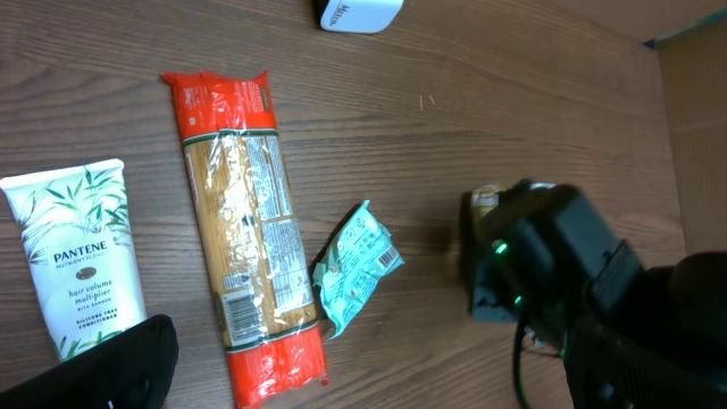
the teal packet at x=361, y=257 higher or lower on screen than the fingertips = higher
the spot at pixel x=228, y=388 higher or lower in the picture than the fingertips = lower
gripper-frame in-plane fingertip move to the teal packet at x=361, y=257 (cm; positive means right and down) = [-0.3, 14.0]
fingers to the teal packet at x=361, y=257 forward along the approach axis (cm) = 24.3
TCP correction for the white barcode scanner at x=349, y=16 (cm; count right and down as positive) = [-1.7, -8.1]
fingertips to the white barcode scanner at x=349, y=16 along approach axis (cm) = 37.7
